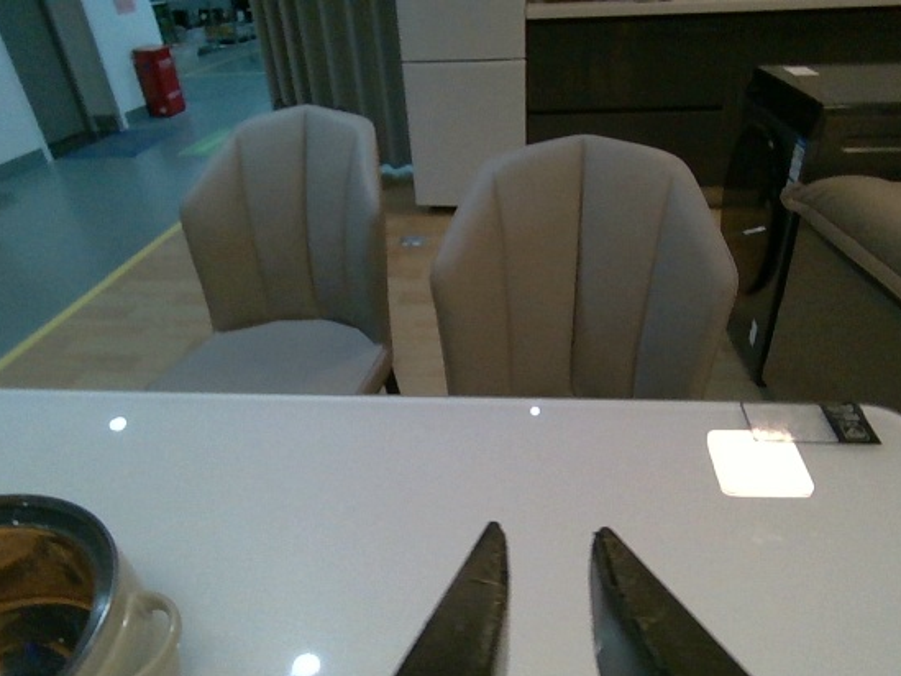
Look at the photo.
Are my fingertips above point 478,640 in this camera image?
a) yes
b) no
a)
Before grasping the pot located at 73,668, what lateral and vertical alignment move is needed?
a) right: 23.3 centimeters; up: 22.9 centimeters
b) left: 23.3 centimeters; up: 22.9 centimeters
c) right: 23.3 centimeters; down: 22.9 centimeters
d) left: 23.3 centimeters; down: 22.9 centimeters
d)
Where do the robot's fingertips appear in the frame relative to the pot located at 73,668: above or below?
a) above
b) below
a)
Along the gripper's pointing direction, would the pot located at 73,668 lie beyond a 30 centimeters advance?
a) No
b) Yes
a)
